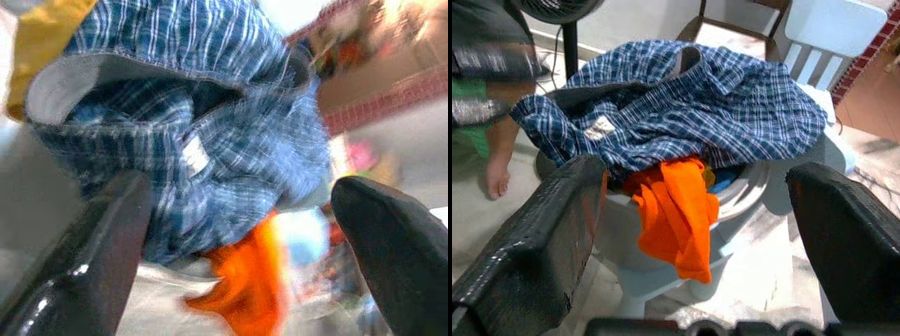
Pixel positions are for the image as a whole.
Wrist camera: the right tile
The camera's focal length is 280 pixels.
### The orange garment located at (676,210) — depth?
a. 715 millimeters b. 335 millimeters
b

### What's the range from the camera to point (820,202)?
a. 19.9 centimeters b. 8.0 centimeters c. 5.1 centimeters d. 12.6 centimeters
b

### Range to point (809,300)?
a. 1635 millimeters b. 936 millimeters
b

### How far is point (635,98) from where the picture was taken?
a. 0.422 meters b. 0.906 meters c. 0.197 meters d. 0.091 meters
a

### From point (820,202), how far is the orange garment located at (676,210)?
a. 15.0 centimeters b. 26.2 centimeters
b

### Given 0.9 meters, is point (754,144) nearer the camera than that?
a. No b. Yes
b

